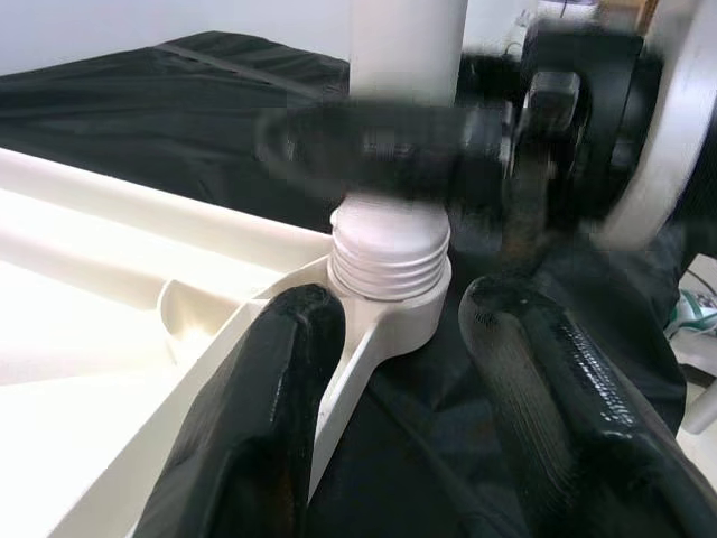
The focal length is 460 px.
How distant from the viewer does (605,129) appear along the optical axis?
4.27 inches

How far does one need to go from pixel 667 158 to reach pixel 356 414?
0.16 m

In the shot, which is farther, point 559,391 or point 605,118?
point 605,118

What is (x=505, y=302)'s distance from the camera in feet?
0.26

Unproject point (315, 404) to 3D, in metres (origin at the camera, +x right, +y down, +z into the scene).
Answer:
(-0.008, 0.022, 0.073)

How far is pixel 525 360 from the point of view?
70 millimetres

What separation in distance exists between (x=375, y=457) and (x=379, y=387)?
0.04 meters

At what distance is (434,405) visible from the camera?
214mm

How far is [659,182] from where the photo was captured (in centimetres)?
10.4

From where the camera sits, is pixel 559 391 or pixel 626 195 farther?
pixel 626 195

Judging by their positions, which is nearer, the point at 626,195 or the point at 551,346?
the point at 551,346

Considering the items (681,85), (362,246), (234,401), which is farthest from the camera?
(362,246)

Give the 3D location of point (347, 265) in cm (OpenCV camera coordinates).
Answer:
(-0.7, -0.1, 19.8)

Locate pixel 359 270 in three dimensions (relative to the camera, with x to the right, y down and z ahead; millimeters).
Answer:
(-2, 2, 196)

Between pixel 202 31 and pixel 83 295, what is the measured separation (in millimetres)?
514

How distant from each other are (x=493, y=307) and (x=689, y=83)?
0.218 ft

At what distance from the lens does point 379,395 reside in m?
0.22

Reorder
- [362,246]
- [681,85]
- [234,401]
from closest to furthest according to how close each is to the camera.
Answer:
[234,401], [681,85], [362,246]

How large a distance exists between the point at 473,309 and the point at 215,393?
5.1 cm

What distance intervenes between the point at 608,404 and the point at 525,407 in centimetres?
1.3

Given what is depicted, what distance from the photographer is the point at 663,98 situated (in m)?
0.10

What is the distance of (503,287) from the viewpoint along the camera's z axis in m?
0.09

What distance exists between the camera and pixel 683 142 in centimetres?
9.9
